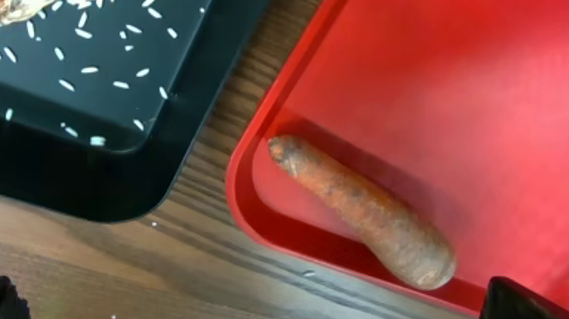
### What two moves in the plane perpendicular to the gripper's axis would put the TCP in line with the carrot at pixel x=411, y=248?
To center the carrot at pixel x=411, y=248 on the tool axis, the gripper moves 3.2 inches right and 3.4 inches down.

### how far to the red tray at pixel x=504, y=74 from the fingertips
The fingertips are 8.0 inches from the red tray at pixel x=504, y=74.

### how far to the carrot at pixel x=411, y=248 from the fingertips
The fingertips are 6.7 inches from the carrot at pixel x=411, y=248.

